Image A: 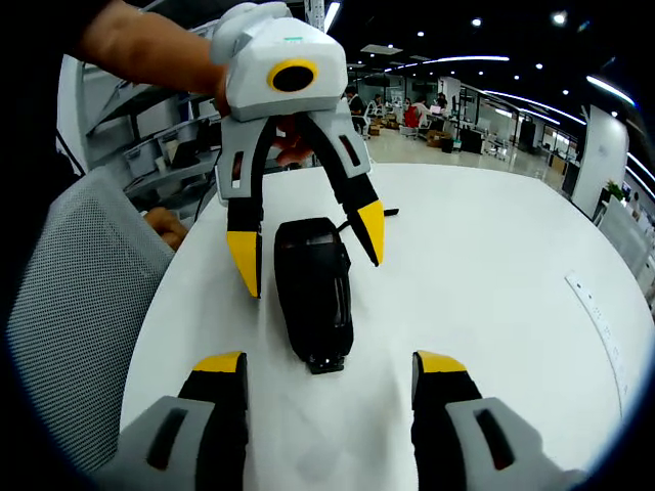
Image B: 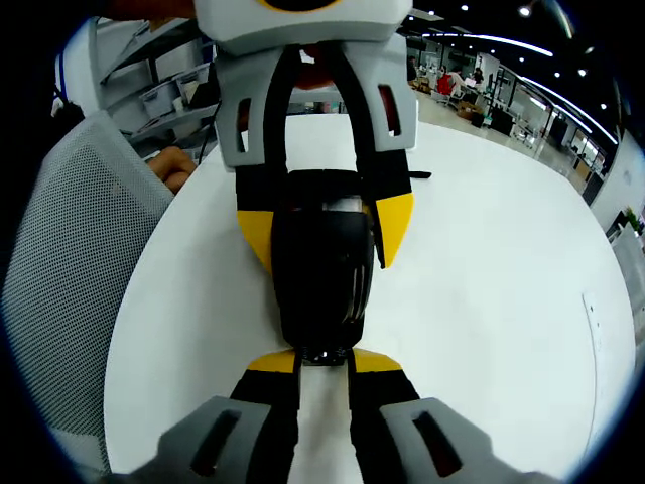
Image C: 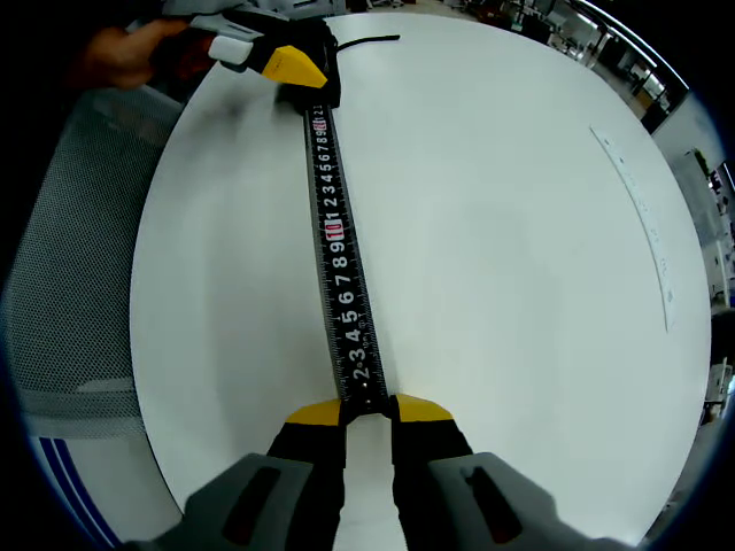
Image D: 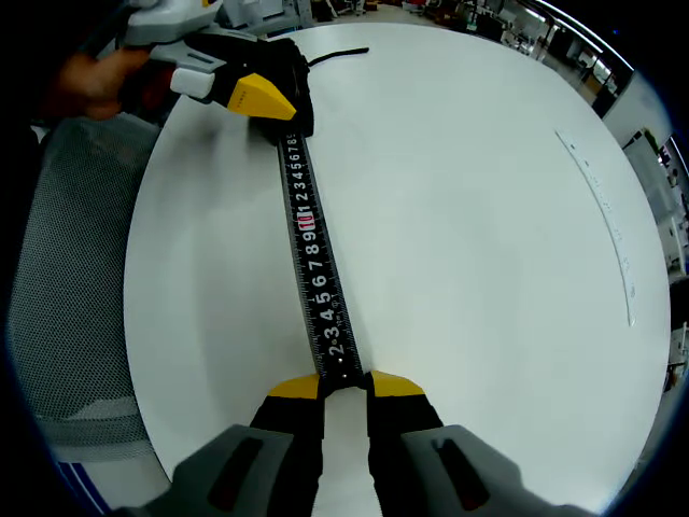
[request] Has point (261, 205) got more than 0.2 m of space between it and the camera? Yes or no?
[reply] no
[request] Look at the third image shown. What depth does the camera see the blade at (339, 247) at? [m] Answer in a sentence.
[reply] The camera is 0.126 m from the blade at (339, 247).
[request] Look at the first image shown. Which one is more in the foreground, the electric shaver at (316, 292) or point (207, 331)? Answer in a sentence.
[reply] The electric shaver at (316, 292) is nearer.
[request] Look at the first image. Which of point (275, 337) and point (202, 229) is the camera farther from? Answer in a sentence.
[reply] Point (202, 229) is more distant.
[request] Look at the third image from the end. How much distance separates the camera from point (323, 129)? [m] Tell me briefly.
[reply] Somewhere near 0.325 m.
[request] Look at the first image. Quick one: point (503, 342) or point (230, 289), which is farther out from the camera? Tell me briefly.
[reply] Farther: point (230, 289)
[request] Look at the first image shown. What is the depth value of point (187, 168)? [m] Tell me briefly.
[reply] Depth: 0.836 m.
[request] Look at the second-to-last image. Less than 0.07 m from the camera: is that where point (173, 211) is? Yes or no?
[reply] no
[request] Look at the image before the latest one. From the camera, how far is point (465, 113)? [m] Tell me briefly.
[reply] About 0.170 m from the camera.
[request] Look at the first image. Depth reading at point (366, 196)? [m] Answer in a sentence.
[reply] Point (366, 196) sits about 0.146 m away.
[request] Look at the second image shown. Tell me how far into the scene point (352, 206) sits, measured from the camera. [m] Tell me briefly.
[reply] 0.081 m or so.
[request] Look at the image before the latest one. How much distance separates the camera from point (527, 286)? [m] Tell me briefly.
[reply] About 0.134 m.
